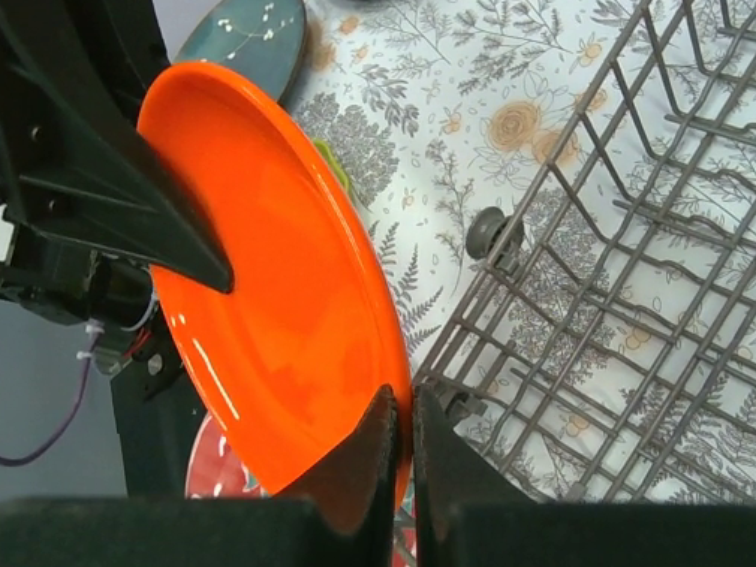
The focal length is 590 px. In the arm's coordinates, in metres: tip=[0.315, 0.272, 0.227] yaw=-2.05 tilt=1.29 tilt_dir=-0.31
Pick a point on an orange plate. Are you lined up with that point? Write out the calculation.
Orange plate: pixel (286, 355)
Spot straight below the gripper: (612, 477)
Gap right in the image ≈ -0.063 m
Gap up in the image ≈ 0.027 m
Image right, in the arm's axes = (cos(yaw), sin(yaw)) = (cos(-2.05), sin(-2.05)) = (-0.461, -0.887)
Image up, in the arm's axes = (-sin(yaw), cos(yaw)) = (0.887, -0.461)
Move = gap right × image right + gap up × image up = -0.063 × (-0.461, -0.887) + 0.027 × (0.887, -0.461) = (0.053, 0.043) m
Goal = tip + move = (0.315, 0.272) + (0.053, 0.043) = (0.368, 0.315) m
Length of the move = √(0.053² + 0.043²) = 0.068 m
Lined up (within 0.02 m)? 0.068 ≥ 0.02, so no
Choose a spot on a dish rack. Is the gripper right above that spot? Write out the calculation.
Dish rack: pixel (666, 332)
Spot straight below the gripper: (612, 477)
Gap right in the image ≈ 0.039 m
Gap up in the image ≈ 0.075 m
Image right, in the arm's axes = (cos(yaw), sin(yaw)) = (cos(-2.05), sin(-2.05)) = (-0.461, -0.887)
Image up, in the arm's axes = (-sin(yaw), cos(yaw)) = (0.887, -0.461)
Move = gap right × image right + gap up × image up = 0.039 × (-0.461, -0.887) + 0.075 × (0.887, -0.461) = (0.049, -0.069) m
Goal = tip + move = (0.315, 0.272) + (0.049, -0.069) = (0.364, 0.203) m
Length of the move = √(0.049² + (-0.069)²) = 0.085 m
Lined up (within 0.02 m)? 0.085 ≥ 0.02, so no
